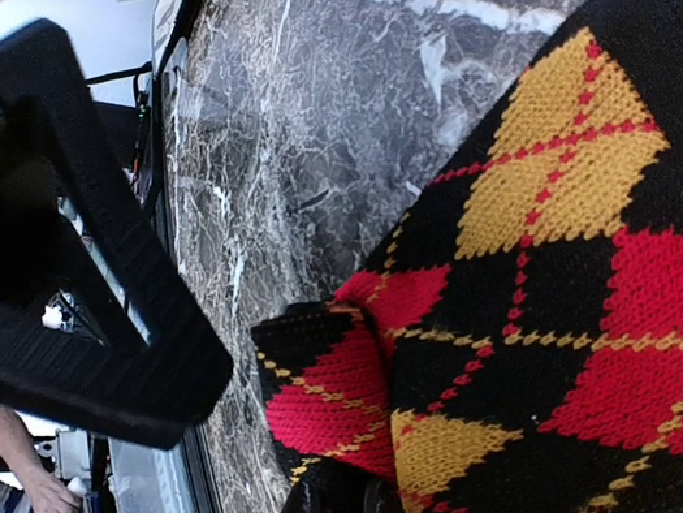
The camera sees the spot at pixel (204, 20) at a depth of 303 millimeters.
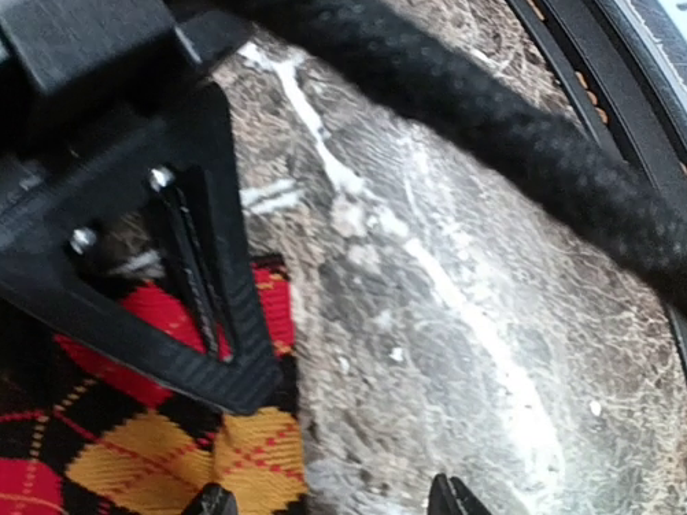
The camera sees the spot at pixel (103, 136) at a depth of 80 millimeters.
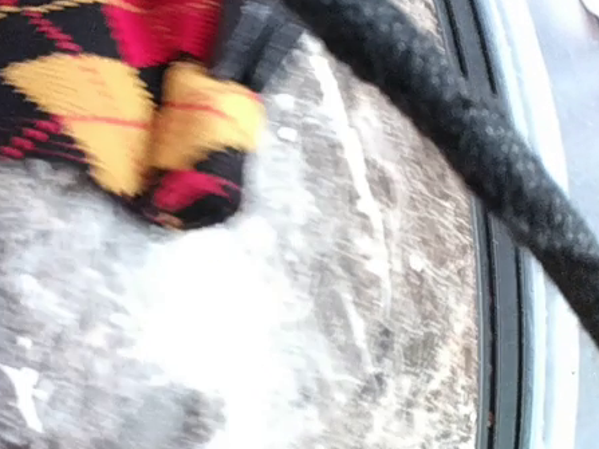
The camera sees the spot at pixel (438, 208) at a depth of 186 millimeters.
